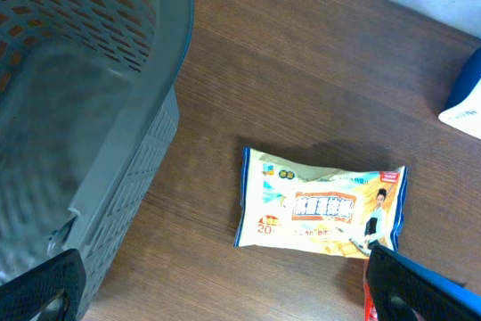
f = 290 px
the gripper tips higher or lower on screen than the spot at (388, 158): lower
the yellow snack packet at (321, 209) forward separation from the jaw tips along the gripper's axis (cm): 24.5
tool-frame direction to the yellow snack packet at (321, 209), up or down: down
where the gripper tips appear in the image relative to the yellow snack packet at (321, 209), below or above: below
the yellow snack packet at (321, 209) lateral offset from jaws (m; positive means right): 0.124
